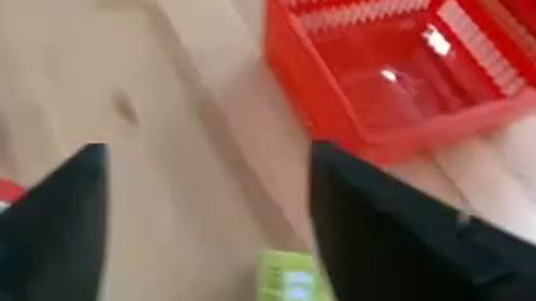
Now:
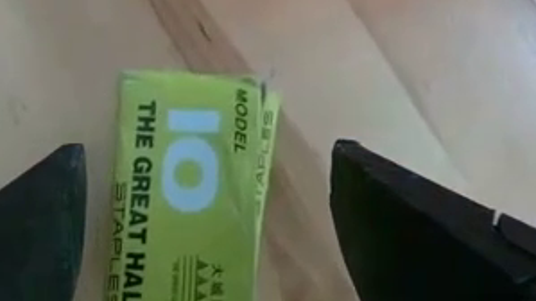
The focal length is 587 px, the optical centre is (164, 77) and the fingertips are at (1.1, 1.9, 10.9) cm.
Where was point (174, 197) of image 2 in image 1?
out of view
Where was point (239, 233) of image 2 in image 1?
out of view
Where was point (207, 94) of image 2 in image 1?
[303, 263]
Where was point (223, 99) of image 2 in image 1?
[311, 266]
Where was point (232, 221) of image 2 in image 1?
out of view
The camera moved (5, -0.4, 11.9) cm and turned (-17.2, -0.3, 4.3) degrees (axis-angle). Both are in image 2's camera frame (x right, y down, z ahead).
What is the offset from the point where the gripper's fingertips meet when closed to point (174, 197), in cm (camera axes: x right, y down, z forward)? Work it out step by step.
In image 1: out of view, so can't triangulate
Depth by eye: about 12.4 cm
Right of the camera = (x - centre x) * depth / focal length = (174 - 164) * 12.4 / 587 = 0.2 cm
Down from the camera = (y - centre y) * depth / focal length = (197 - 77) * 12.4 / 587 = 2.5 cm
Offset = (right, down, depth) - fingertips = (0.2, 2.5, 12.4) - (1.1, 1.9, 10.9) = (-0.9, 0.6, 1.5) cm
If I closed now, would that point be between the fingertips? maybe
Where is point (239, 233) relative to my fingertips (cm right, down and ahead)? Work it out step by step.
In image 1: out of view, so can't triangulate
Depth by eye: about 12.5 cm
Right of the camera = (x - centre x) * depth / focal length = (239 - 164) * 12.5 / 587 = 1.6 cm
Down from the camera = (y - centre y) * depth / focal length = (233 - 77) * 12.5 / 587 = 3.3 cm
Offset = (right, down, depth) - fingertips = (1.6, 3.3, 12.5) - (1.1, 1.9, 10.9) = (0.5, 1.4, 1.6) cm
If I closed now, would that point be between the fingertips? no
